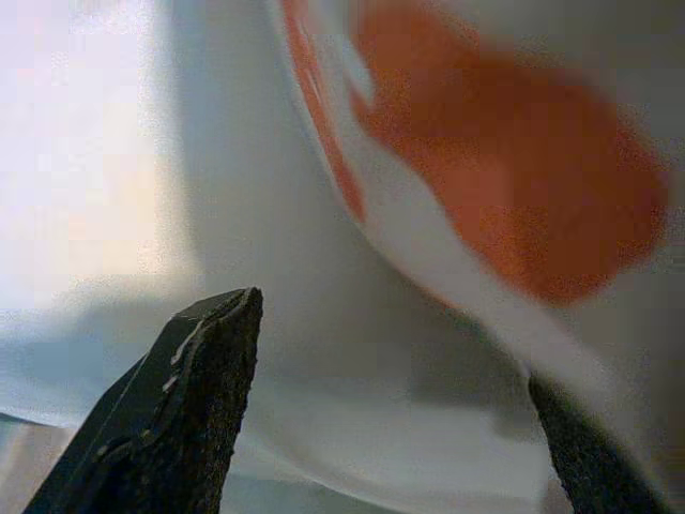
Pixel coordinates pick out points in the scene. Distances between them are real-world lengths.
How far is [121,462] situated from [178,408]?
0.010 meters

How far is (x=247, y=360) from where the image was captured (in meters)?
0.102

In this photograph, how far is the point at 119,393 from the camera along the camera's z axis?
0.068 m

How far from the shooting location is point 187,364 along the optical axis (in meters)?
0.071

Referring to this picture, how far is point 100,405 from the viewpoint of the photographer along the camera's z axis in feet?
0.221

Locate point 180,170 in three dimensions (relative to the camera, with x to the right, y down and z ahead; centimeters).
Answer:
(-5.4, -2.9, 14.0)

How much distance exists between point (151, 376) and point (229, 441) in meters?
0.029

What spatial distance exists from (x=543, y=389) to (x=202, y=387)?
68 mm

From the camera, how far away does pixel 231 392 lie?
0.090 metres

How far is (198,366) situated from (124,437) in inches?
0.59

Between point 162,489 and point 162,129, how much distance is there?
116 millimetres

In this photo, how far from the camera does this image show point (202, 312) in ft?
0.285

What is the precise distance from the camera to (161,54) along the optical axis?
14.5 centimetres

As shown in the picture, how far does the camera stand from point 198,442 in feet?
0.239

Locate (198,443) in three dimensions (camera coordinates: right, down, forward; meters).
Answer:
(-0.025, 0.031, 0.073)

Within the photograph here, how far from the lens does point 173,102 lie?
143 mm

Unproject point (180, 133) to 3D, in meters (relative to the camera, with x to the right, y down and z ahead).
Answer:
(-0.055, -0.042, 0.142)
